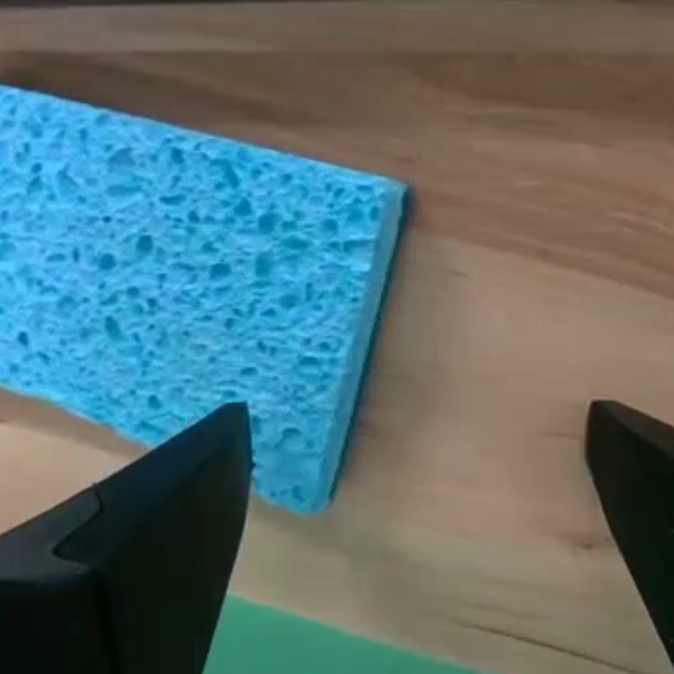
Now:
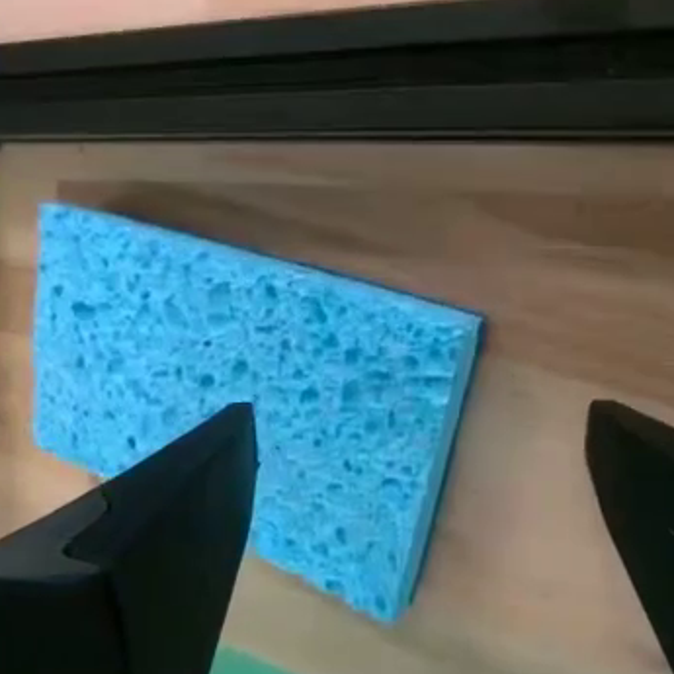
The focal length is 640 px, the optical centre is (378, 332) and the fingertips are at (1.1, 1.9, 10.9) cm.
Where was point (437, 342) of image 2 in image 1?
[358, 202]
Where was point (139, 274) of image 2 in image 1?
[29, 143]
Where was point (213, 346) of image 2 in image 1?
[114, 222]
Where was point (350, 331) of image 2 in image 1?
[264, 195]
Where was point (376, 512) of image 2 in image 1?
[292, 396]
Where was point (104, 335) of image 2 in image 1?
out of view
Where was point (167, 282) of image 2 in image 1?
[60, 151]
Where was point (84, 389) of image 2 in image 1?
out of view
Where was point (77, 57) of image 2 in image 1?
out of view
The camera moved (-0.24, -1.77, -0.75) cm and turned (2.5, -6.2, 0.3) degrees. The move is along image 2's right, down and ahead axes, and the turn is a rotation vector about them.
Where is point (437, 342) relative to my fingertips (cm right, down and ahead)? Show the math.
Same point in image 1: (358, 202)
Lens distortion: small
Corrected for the turn = (358, 202) rotated by (-2.5, 6.2, -0.3) degrees = (427, 231)
Parallax in y = 231 − 342 = -111 px
Pixels from centre = 231 − 332 = -101 px
Depth = (focal length × move down − pixels from centre × move ahead) / parallax = (640 × (-1.77) − (-101) × (-0.75)) / (-111) = (-1132.8 − 75.75) / (-111) = -1208.55 / (-111) = 10.9 cm
Right of the camera = (x − centre x) × depth / focal length = (437 − 378) × 10.9 / 640 = 1.0 cm
Down from the camera = (y − centre y) × depth / focal length = (342 − 332) × 10.9 / 640 = 0.2 cm
From the fingertips = (right, down, depth) − fingertips = (1.0, 0.2, 10.9) − (1.1, 1.9, 10.9) = (-0.1, -1.7, 0.0) cm
Is that point where the fingertips would close? maybe
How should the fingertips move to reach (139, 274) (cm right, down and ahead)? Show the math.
Same point in image 1: (29, 143)
Lens distortion: small
Corrected for the turn = (29, 143) rotated by (-2.5, 6.2, -0.3) degrees = (117, 183)
Parallax in y = 183 − 274 = -91 px
Pixels from centre = 183 − 332 = -149 px
Depth = (focal length × move down − pixels from centre × move ahead) / parallax = (640 × (-1.77) − (-149) × (-0.75)) / (-91) = (-1132.8 − 111.75) / (-91) = -1244.55 / (-91) = 13.7 cm
Right of the camera = (x − centre x) × depth / focal length = (139 − 378) × 13.7 / 640 = -5.1 cm
Down from the camera = (y − centre y) × depth / focal length = (274 − 332) × 13.7 / 640 = -1.2 cm
From the fingertips = (right, down, depth) − fingertips = (-5.1, -1.2, 13.7) − (1.1, 1.9, 10.9) = (-6.2, -3.1, 2.8) cm
Is that point where the fingertips would close? no
